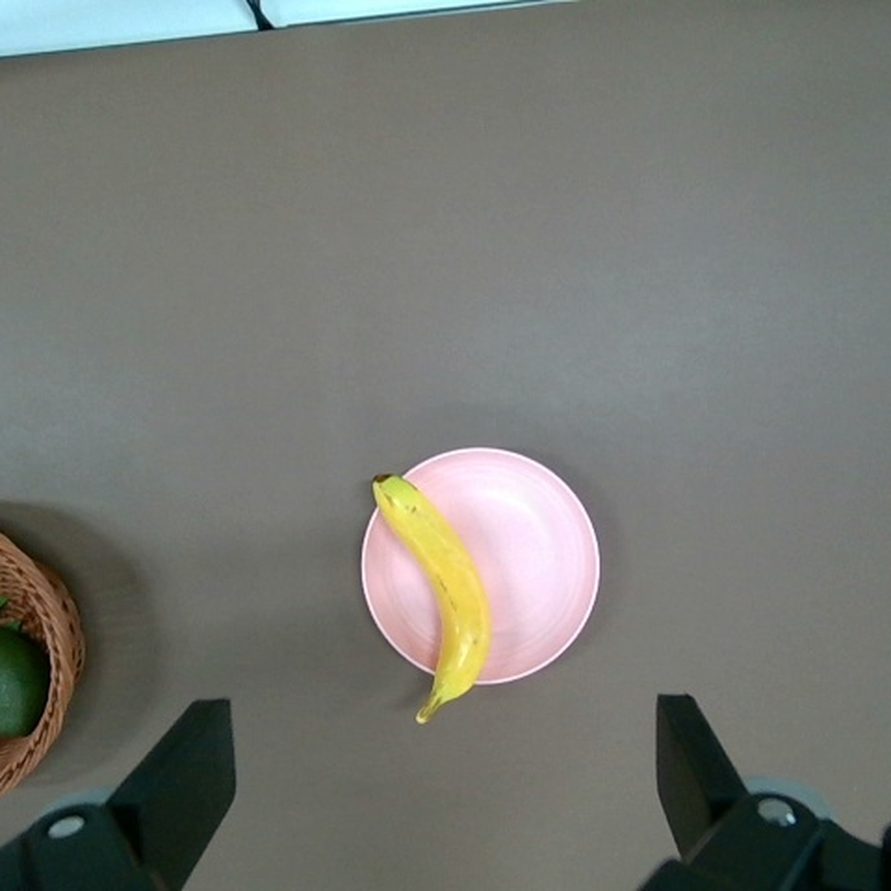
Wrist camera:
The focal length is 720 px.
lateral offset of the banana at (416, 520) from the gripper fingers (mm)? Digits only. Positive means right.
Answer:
-45
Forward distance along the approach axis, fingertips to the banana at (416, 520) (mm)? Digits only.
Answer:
398
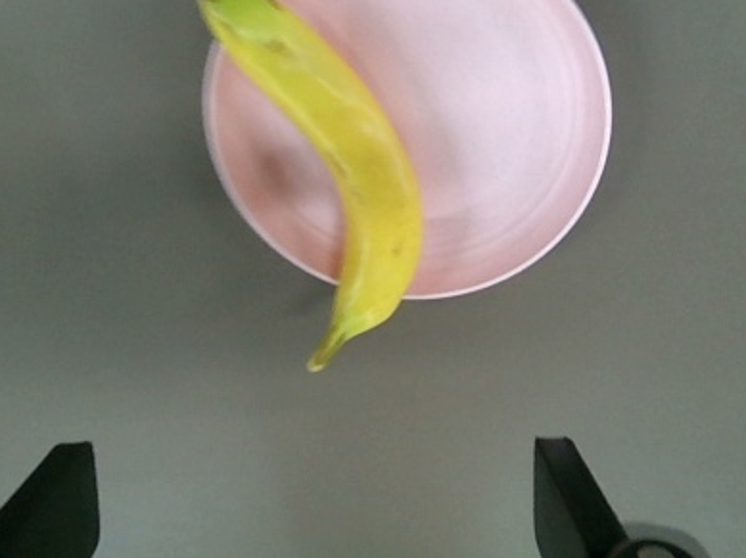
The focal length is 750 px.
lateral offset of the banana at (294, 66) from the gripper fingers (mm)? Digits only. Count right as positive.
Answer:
-19
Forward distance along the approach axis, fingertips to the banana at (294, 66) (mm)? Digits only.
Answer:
178
